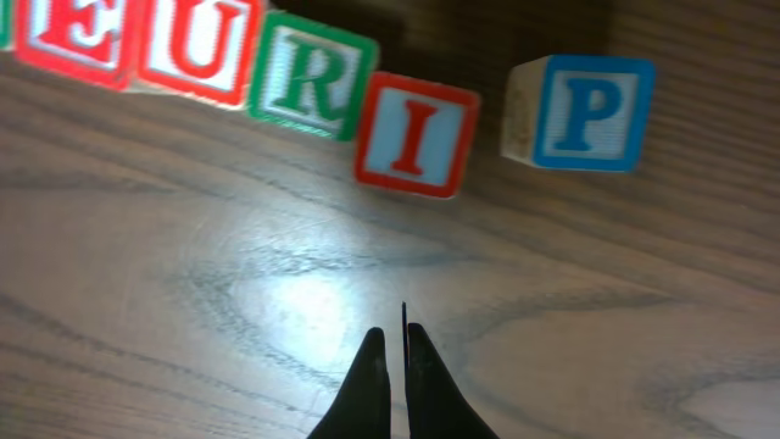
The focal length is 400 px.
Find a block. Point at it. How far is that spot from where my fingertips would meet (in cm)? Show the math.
Where the fingertips would meet: at (385, 363), depth ~ 9.5 cm
Block: at (578, 96), depth ~ 10.5 cm
Forward = object depth - fingertip depth = 10.5 - 9.5 = 1.0 cm
Right of the fingertips ~ 5.1 cm
Down from the fingertips ~ -6.7 cm
Straight-line distance = sqrt(forward**2 + right**2 + down**2) = sqrt(1.0**2 + 5.1**2 + (-6.7)**2) = 8.5 cm
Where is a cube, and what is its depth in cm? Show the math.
Pixel: (315, 59)
Edges: (257, 61), (363, 92)
Size in the image = sqrt((363 - 257)**2 + (92 - 61)**2) = 110 px
Real size ~ 2.9 cm
Distance from the camera = focal length * real size / size in the image = 400 * 2.9 / 110 = 10.5 cm
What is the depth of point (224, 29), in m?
0.10
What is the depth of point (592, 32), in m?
0.13
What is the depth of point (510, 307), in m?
0.15
